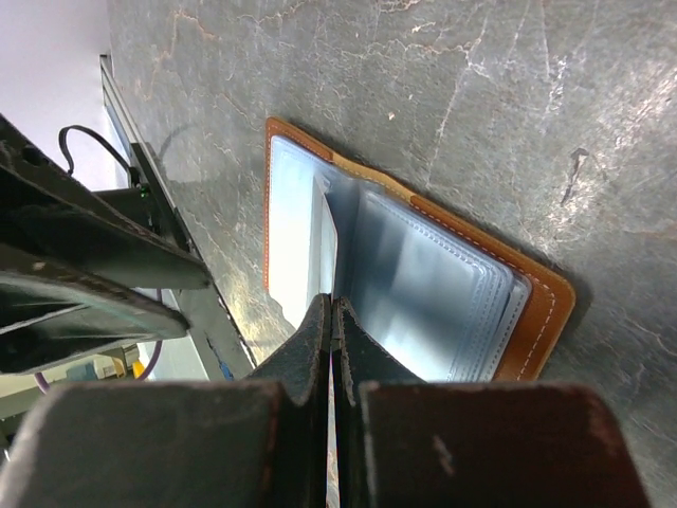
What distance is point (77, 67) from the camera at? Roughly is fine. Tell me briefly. Looking through the camera, point (77, 67) is about 59 cm away.
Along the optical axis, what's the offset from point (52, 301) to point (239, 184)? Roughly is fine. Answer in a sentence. How much farther point (239, 184) is than point (52, 301) from the camera: 12 cm.
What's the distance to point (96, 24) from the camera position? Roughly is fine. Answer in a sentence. The estimated depth of point (96, 24) from the camera is 57 cm.
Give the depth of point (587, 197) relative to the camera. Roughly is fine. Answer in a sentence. In this image, the depth of point (587, 197) is roughly 10 cm.
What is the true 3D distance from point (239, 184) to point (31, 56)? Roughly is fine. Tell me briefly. Point (239, 184) and point (31, 56) sit about 51 cm from each other.
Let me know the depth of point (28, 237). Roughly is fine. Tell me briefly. The picture puts point (28, 237) at a depth of 17 cm.
